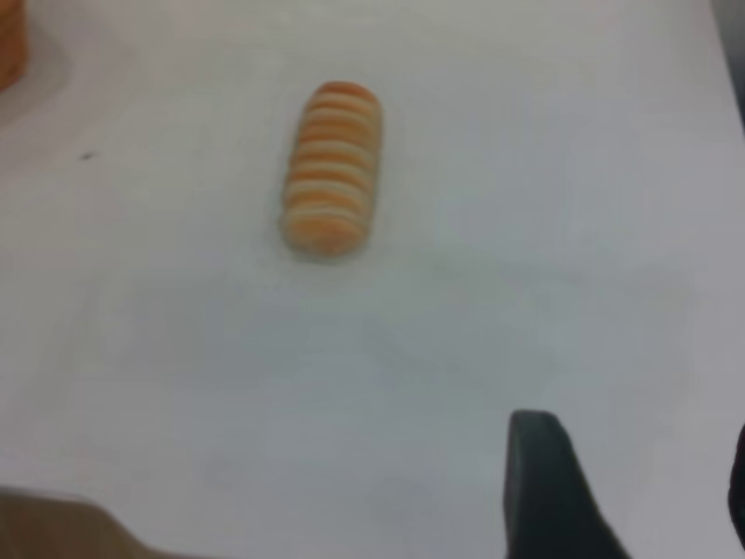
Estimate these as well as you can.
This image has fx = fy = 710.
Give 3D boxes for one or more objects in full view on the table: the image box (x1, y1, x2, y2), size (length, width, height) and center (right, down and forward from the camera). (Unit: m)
brown bread roll: [282, 82, 382, 257], [0.136, 0.060, 0.042], [-0.027, -0.075, 0.505] m

